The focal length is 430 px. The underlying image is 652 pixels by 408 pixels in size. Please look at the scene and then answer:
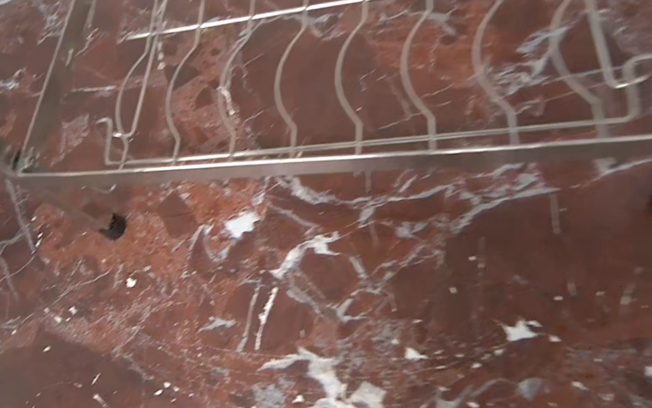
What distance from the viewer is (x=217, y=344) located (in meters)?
0.240

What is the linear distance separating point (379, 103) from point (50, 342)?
0.819 ft

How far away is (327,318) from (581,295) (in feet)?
0.399

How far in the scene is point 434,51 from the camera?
282mm

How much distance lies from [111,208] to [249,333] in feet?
0.432

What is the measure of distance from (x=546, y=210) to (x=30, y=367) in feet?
1.019

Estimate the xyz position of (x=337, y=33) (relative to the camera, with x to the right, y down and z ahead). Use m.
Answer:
(0.006, -0.111, 0.303)

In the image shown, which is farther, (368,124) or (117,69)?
(117,69)

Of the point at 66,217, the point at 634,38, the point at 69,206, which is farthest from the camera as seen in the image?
the point at 66,217

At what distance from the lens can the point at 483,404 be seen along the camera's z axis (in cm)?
20.8

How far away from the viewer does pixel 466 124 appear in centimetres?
26.0

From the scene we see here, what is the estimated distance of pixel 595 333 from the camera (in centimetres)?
21.0

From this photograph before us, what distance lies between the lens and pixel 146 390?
237 millimetres

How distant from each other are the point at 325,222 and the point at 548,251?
0.114 meters

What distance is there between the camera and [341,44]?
0.299m

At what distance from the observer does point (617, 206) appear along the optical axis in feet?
0.750

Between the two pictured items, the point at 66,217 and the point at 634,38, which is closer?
the point at 634,38

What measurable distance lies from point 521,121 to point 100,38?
12.98 inches

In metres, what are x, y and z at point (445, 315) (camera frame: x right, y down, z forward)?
(0.058, 0.052, 0.224)

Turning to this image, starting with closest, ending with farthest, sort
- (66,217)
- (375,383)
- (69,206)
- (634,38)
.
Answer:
(375,383)
(69,206)
(634,38)
(66,217)

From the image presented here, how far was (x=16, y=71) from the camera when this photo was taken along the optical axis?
0.360m

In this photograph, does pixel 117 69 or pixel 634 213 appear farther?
pixel 117 69

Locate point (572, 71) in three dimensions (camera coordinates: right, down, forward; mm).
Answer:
(138, -71, 260)
